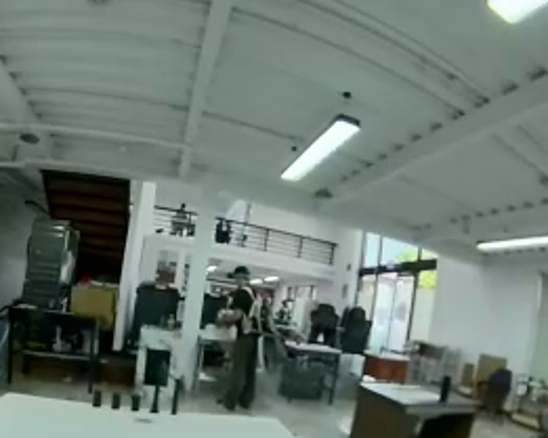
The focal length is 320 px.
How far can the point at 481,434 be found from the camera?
120.25 inches

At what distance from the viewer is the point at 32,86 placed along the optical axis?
7.956ft

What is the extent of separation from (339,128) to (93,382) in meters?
3.391

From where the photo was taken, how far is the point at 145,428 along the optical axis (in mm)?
1105

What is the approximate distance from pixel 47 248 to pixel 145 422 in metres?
3.254

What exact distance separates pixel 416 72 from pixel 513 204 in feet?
8.329

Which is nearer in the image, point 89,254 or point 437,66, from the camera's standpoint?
point 437,66

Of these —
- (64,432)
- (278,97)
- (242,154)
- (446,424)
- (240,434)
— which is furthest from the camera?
(242,154)

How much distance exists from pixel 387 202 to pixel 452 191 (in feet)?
2.900

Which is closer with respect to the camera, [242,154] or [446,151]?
[446,151]

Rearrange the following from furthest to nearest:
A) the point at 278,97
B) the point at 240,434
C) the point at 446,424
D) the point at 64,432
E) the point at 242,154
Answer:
the point at 242,154
the point at 278,97
the point at 446,424
the point at 240,434
the point at 64,432

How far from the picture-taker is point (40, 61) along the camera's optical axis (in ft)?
7.044

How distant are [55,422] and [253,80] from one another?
253.1cm

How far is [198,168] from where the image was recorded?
4.059 m

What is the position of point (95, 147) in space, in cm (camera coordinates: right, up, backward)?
(-209.6, 97.4, -363.2)

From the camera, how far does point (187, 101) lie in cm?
278.9

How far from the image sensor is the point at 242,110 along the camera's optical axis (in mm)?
2864

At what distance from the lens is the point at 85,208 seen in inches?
170.30

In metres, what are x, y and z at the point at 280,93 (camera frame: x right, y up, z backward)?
(0.059, 0.996, -2.600)

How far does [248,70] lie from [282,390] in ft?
11.971

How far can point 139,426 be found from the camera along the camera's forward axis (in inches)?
43.56

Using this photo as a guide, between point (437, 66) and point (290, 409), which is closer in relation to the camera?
point (437, 66)

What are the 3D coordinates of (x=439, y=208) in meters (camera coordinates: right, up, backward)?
(2.235, 0.233, -4.276)
